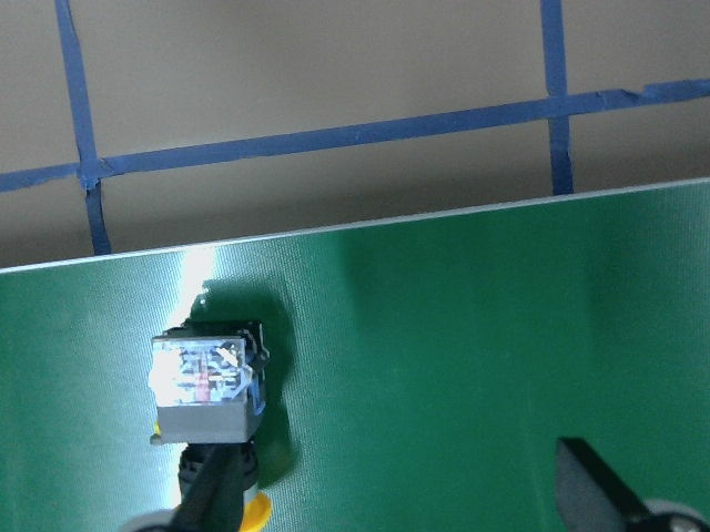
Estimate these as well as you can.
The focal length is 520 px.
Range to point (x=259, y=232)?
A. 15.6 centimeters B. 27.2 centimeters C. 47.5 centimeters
B. 27.2 centimeters
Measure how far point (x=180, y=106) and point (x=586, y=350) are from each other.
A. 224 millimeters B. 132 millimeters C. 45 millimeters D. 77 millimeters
A. 224 millimeters
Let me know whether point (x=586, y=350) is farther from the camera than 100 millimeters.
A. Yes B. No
A. Yes
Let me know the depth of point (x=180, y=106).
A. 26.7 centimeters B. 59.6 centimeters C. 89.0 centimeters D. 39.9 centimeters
A. 26.7 centimeters
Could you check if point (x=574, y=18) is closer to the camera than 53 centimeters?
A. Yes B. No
A. Yes
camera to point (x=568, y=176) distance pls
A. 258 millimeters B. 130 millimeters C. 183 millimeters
A. 258 millimeters
